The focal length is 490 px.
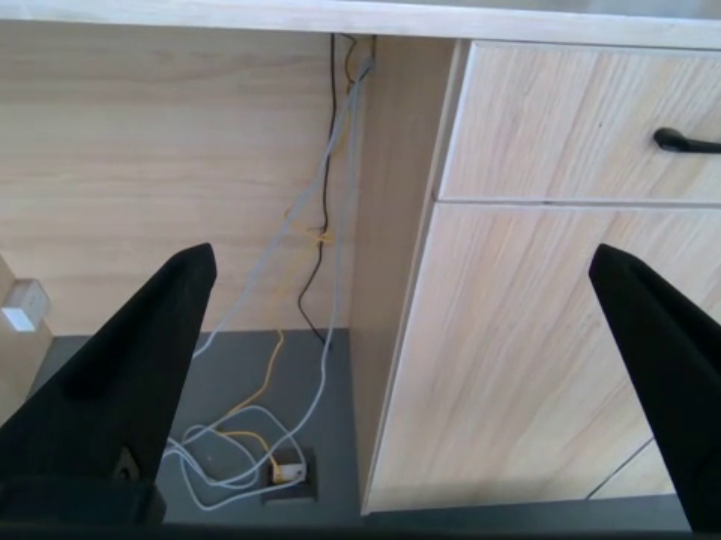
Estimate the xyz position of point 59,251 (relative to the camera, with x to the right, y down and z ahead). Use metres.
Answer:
(-0.626, -0.037, 1.085)

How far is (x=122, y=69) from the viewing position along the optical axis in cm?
83.0

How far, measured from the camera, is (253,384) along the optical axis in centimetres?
119.2

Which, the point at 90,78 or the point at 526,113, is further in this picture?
the point at 90,78

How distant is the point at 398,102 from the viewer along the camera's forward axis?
53.3cm

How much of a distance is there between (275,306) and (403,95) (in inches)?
32.02

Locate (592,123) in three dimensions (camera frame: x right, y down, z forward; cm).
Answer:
(15.9, -10.0, 35.2)

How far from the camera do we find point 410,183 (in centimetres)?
47.3

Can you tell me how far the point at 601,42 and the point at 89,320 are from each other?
1.248 m

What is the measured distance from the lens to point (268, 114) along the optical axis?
88.9 cm

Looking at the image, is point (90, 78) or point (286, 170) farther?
point (286, 170)

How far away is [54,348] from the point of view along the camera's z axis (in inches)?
48.77

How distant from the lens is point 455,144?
359mm

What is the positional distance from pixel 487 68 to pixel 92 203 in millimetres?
907

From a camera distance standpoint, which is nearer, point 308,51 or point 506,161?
point 506,161

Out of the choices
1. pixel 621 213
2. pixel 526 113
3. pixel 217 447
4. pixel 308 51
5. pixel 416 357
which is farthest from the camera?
pixel 217 447

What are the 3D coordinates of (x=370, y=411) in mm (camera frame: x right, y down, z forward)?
(16, 227, 803)

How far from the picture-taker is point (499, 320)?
0.513 metres

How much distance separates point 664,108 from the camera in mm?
347

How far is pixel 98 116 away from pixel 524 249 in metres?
0.772

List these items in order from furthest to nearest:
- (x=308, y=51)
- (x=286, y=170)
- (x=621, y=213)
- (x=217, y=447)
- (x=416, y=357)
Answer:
(x=217, y=447) > (x=286, y=170) > (x=308, y=51) > (x=416, y=357) > (x=621, y=213)

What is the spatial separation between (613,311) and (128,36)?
87.1 cm

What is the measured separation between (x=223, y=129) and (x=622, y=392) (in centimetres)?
74.5
